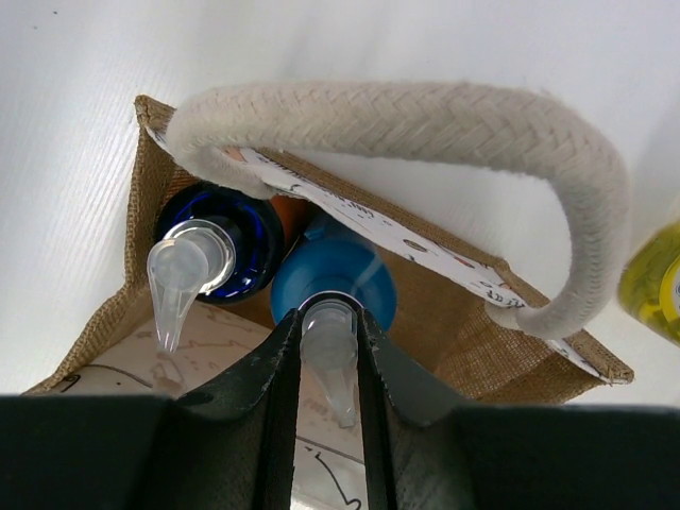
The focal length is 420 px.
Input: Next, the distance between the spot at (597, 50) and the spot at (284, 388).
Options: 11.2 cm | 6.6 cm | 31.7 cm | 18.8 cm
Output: 31.7 cm
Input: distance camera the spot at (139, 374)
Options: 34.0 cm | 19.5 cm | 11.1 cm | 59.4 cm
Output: 19.5 cm
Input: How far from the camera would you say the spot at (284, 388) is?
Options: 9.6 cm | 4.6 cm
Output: 9.6 cm
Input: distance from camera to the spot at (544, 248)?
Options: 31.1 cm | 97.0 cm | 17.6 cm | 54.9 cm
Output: 31.1 cm
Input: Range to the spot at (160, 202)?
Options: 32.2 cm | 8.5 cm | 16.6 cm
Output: 16.6 cm
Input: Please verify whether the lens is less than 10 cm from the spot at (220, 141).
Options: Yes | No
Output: Yes
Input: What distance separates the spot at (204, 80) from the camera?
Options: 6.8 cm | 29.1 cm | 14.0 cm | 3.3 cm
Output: 29.1 cm
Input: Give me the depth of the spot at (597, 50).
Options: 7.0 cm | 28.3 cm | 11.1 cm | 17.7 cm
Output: 28.3 cm
